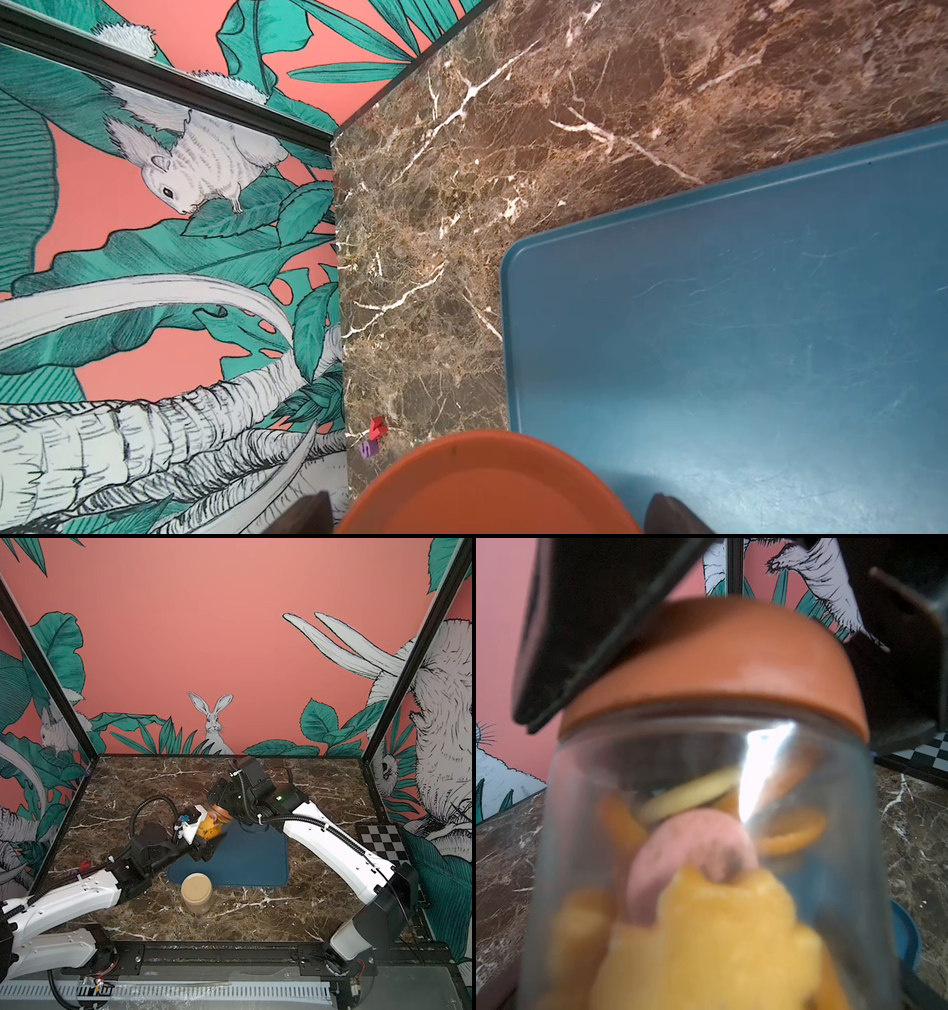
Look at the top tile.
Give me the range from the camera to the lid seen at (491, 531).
Its depth is about 76 millimetres.

